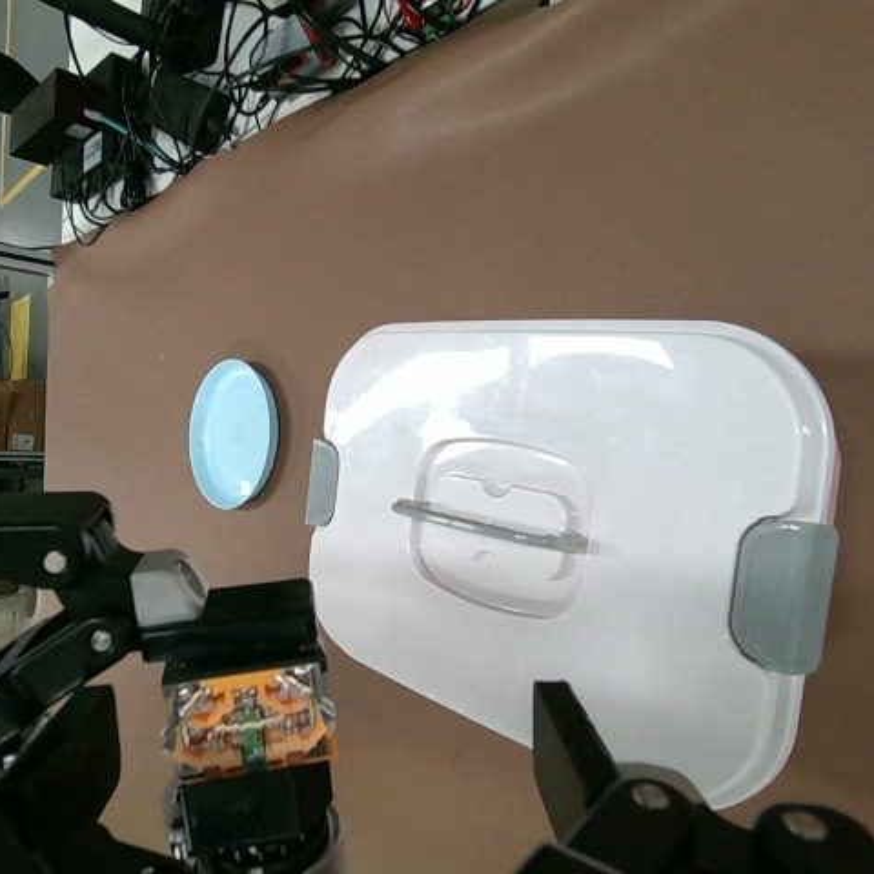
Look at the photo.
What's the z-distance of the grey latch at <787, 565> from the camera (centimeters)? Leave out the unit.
29.9

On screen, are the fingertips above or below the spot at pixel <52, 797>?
above

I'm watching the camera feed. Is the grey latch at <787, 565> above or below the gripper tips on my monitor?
above

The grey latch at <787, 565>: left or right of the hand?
right

